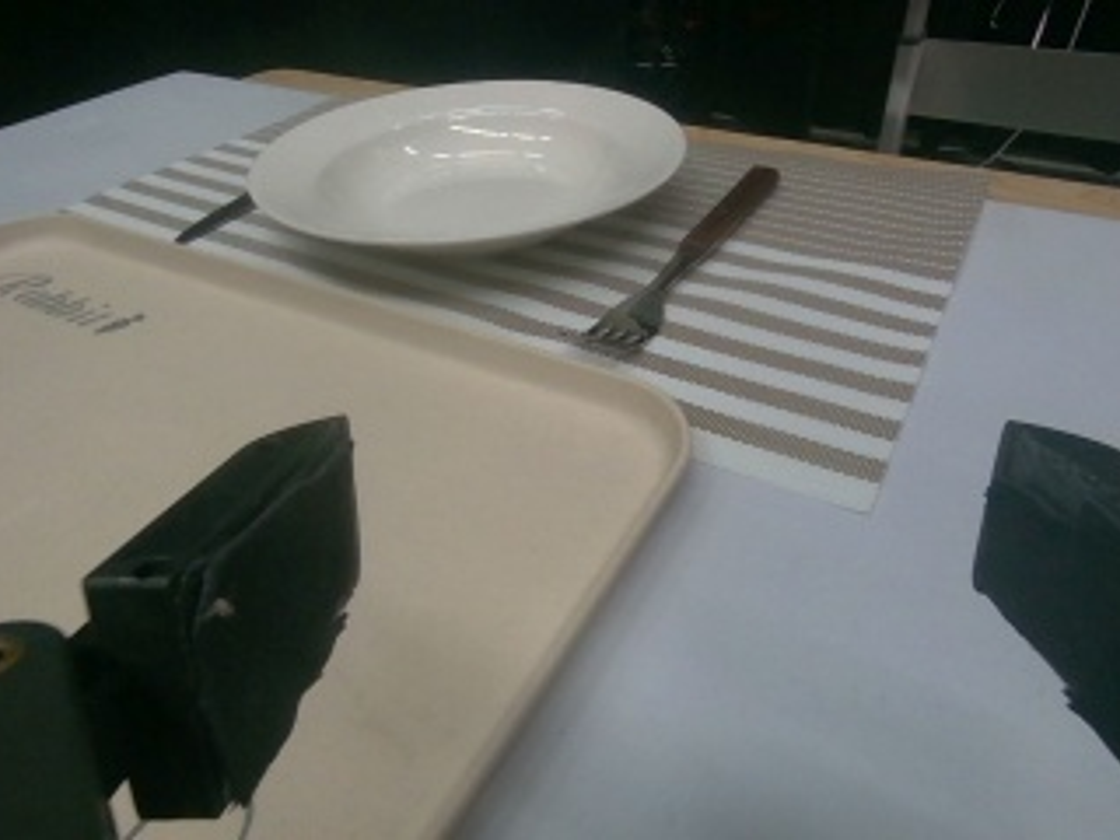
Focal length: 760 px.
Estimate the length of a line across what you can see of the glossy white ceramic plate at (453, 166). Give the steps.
True size ≈ 20.5 cm
Opposite edges: (257, 166), (677, 166)
Size in pixels = 677 - 257 = 420 px
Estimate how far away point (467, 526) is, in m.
0.226
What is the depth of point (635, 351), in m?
0.295
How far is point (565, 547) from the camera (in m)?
0.218
